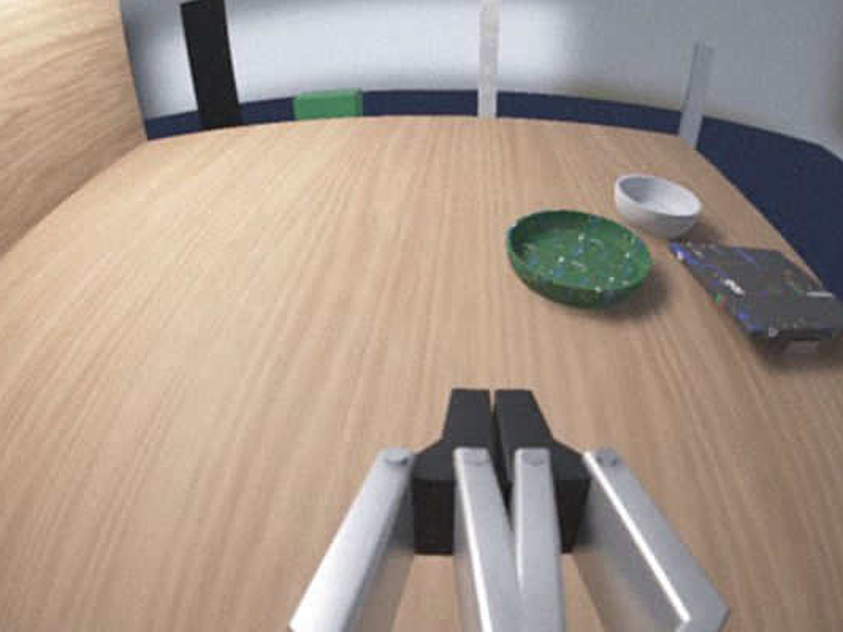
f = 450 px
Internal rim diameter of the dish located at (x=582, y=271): 13.1 cm
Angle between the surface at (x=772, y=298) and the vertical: 81 degrees
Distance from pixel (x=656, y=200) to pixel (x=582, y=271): 20.6 cm
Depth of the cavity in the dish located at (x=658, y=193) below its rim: 2.9 cm
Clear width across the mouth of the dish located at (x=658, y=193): 9.7 cm
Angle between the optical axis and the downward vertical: 49 degrees
